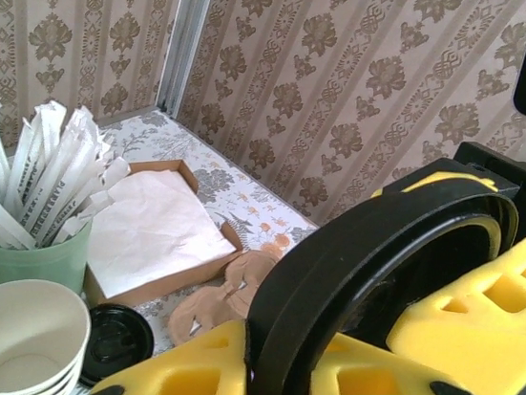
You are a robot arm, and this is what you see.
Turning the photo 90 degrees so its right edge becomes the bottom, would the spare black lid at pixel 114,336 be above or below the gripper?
Above
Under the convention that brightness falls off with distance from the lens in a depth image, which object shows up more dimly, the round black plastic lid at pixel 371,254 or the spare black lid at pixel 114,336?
The spare black lid
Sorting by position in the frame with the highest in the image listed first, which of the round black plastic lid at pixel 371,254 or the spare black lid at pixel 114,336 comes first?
The round black plastic lid
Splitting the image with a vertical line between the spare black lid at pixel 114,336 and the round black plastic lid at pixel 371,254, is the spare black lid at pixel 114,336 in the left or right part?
Left
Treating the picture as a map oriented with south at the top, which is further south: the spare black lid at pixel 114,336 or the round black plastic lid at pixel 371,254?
The round black plastic lid
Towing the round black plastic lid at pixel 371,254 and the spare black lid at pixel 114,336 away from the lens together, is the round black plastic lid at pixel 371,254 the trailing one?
Yes
